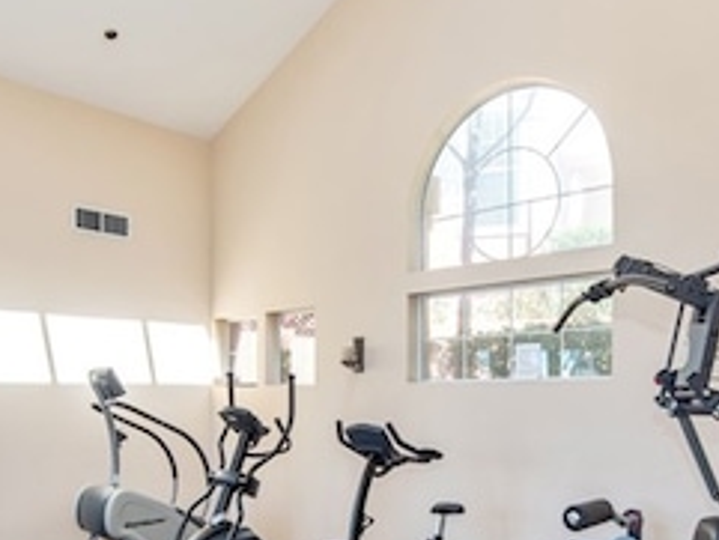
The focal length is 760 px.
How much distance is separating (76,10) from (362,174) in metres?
2.27

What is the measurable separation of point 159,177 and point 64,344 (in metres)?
1.76

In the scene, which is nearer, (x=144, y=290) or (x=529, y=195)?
(x=529, y=195)

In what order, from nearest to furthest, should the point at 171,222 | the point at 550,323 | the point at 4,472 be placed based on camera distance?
1. the point at 550,323
2. the point at 4,472
3. the point at 171,222

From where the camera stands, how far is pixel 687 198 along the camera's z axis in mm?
4254

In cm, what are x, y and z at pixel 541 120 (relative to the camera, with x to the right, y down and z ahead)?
(122, -93, 519)

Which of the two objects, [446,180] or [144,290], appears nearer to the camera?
[446,180]

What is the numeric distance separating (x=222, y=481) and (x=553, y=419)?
208 centimetres

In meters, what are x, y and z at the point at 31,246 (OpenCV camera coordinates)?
(-2.54, -0.12, 6.33)

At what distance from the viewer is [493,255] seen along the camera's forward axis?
5285 millimetres

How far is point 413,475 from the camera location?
5412mm

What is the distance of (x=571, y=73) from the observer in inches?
195

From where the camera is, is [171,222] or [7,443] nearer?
[7,443]

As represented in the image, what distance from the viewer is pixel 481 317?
529cm

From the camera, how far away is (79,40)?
6.19 metres

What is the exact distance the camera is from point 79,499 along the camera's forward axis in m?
5.98

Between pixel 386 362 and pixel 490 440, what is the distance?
3.56 feet

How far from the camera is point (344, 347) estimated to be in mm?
5988

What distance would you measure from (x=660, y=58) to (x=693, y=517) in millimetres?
2609

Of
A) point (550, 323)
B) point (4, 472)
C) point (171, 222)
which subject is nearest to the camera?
point (550, 323)

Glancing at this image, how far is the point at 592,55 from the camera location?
4.86 metres

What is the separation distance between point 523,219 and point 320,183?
6.31 feet

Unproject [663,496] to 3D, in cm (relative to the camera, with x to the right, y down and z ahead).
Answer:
(173, 129, 404)
